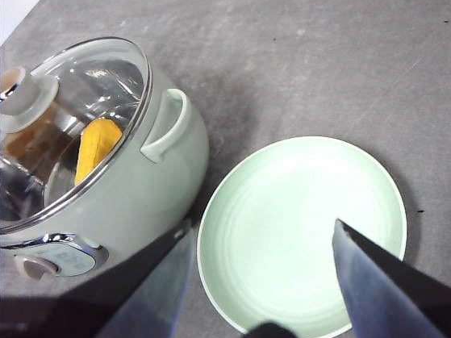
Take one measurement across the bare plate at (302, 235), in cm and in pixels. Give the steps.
Physical span ~ 19.7 cm
Edge pixels: (233, 326), (362, 150)
Apparent span = sqrt((362 - 233)**2 + (326 - 150)**2) = 218 px
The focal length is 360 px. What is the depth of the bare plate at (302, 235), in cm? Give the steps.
Depth = focal length * physical span / apparent span = 360 * 19.7 / 218 = 32.5 cm
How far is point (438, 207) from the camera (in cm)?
32.1
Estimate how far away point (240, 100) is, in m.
0.488
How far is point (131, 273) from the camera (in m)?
0.089
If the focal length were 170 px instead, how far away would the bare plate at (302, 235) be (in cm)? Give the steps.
Depth = focal length * physical span / apparent span = 170 * 19.7 / 218 = 15.4 cm
